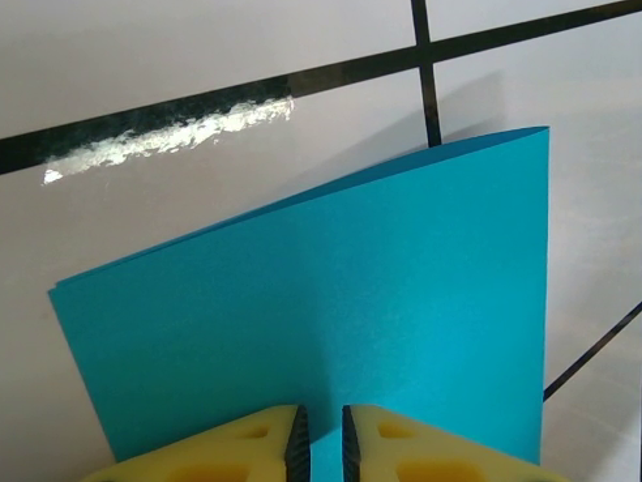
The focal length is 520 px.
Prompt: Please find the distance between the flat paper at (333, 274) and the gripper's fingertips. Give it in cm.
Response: 2.9

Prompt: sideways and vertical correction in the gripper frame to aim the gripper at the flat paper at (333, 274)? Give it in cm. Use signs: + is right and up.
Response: 0.2, 2.7

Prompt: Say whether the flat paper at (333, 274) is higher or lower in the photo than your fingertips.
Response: higher

